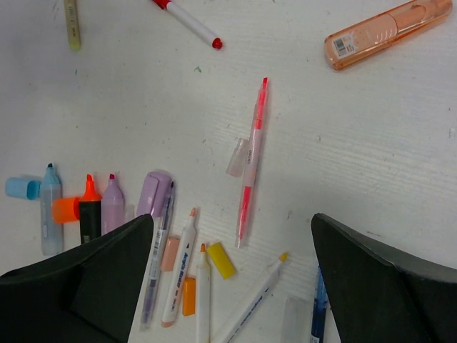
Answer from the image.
Checking the orange highlighter at pixel 91,200 against the pink pen at pixel 258,123, the one nearer my gripper is the pink pen.
Along the gripper's pointing direction, the yellow cap at pixel 216,251 lies ahead of the fingertips by 0.023 m.
Along the gripper's pointing direction, the purple cap at pixel 156,186 lies ahead of the fingertips by 0.074 m.
Lining my fingers up with the yellow cap at pixel 216,251 takes a sideways move of 0.014 m to the left.
Right now, the orange cap at pixel 189,289 is 0.136 m from the gripper tips.
